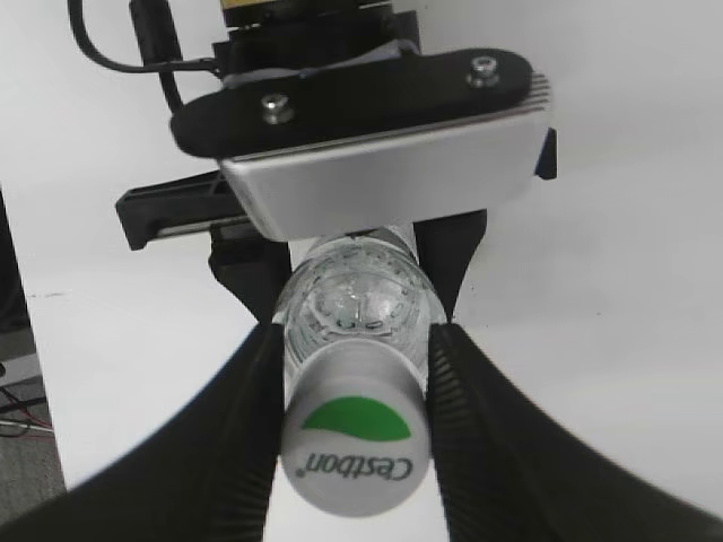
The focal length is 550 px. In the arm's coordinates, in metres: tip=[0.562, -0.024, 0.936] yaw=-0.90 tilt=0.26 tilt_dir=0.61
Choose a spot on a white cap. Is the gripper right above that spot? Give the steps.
White cap: pixel (353, 446)
Where the gripper would land: (359, 366)
Offset right in the picture ~ -0.002 m
Offset up in the picture ~ -0.010 m
Picture right, in the arm's axes = (cos(yaw), sin(yaw)) = (cos(-0.90), sin(-0.90)) = (0.622, -0.783)
Picture up, in the arm's axes = (-sin(yaw), cos(yaw)) = (0.783, 0.622)
Move = offset right * picture right + offset up * picture up = -0.002 * (0.622, -0.783) + (-0.010) * (0.783, 0.622) = (-0.009, -0.005) m
Goal = tip + move = (0.562, -0.024) + (-0.009, -0.005) = (0.553, -0.029) m
Distance to move = sqrt((-0.009)**2 + (-0.005)**2) = 0.010 m
Lined up (within 0.02 m)? 0.010 < 0.02, so yes
